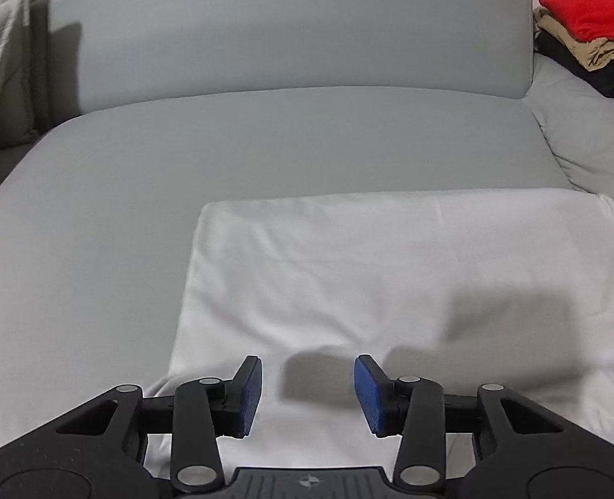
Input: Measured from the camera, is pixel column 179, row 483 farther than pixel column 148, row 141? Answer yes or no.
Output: No.
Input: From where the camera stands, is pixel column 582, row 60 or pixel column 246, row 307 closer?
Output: pixel column 246, row 307
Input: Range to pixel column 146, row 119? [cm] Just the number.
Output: 49.9
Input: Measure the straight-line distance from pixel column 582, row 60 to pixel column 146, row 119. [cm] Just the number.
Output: 66.4
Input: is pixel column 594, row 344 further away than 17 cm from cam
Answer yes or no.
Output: Yes.
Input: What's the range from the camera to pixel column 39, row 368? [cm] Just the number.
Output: 23.7
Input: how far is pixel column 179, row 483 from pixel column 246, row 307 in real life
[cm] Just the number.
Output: 21.6
